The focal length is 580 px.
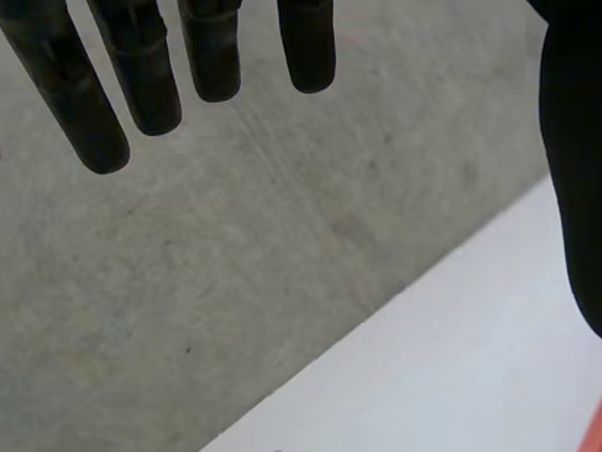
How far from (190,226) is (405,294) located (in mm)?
271

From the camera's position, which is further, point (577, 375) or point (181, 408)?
point (181, 408)

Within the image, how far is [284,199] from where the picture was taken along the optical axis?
0.679 meters

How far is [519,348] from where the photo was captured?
438 mm

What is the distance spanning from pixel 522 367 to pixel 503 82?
18.96 inches

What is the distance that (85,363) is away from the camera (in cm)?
60.5

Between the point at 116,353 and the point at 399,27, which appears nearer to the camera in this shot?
the point at 116,353

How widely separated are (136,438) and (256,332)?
0.175 m

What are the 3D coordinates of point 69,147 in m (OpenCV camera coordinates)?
(-0.240, -0.081, 0.610)

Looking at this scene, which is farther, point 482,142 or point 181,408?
point 482,142

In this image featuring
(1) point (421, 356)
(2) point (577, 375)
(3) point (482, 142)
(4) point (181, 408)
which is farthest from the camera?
(3) point (482, 142)

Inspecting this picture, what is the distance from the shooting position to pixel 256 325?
664 millimetres

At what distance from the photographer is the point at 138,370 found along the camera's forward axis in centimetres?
62.0

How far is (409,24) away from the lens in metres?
0.737

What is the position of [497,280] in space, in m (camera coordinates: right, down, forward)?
(0.203, 0.056, 0.583)

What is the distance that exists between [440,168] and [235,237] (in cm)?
28.2

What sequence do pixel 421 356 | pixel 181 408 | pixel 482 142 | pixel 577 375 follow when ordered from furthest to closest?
pixel 482 142
pixel 181 408
pixel 421 356
pixel 577 375

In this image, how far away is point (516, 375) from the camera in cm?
40.9

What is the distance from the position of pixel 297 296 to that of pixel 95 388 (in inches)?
9.65

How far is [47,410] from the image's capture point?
591 millimetres

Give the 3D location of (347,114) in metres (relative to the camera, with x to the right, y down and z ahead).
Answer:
(0.056, -0.133, 0.707)

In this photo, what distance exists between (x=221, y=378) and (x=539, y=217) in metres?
0.417

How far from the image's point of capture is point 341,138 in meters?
0.704
